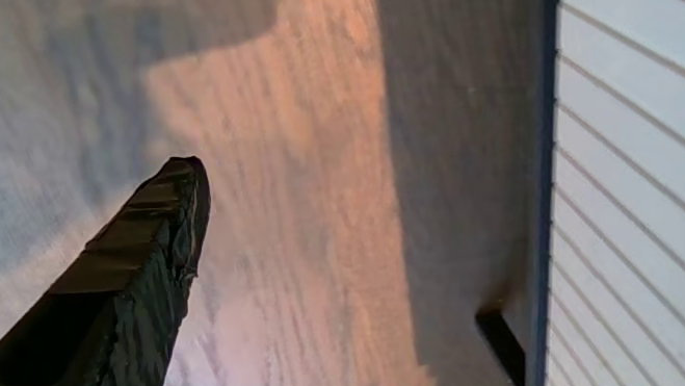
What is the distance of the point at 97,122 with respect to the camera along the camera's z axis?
0.365 meters

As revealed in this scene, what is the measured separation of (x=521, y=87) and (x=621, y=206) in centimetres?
18.0

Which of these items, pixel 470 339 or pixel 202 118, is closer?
pixel 202 118

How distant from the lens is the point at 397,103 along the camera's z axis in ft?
1.301

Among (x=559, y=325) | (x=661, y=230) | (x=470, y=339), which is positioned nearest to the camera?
(x=661, y=230)

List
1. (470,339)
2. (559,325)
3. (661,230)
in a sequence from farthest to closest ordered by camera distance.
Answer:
(470,339), (559,325), (661,230)

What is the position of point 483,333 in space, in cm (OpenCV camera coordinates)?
(10.7, 10.5, 49.1)

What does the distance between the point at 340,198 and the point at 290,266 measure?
0.190ft

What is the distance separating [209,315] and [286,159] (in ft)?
0.398

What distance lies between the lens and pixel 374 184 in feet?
1.381

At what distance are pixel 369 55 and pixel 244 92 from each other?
7.2 cm

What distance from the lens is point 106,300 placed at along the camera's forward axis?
0.301ft

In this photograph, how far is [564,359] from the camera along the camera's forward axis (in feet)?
1.083

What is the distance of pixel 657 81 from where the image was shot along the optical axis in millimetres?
205

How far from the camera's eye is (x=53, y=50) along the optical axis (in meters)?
0.344

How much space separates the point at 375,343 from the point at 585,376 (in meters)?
0.202

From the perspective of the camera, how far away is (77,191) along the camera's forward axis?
0.382m

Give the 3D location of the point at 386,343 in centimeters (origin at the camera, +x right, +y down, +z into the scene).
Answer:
(3.3, 11.2, 49.1)

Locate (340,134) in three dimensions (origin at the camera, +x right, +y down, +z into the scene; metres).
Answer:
(0.000, -0.034, 0.399)

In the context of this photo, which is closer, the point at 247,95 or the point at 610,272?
the point at 610,272

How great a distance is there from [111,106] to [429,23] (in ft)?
0.580

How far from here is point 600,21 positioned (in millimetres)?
232
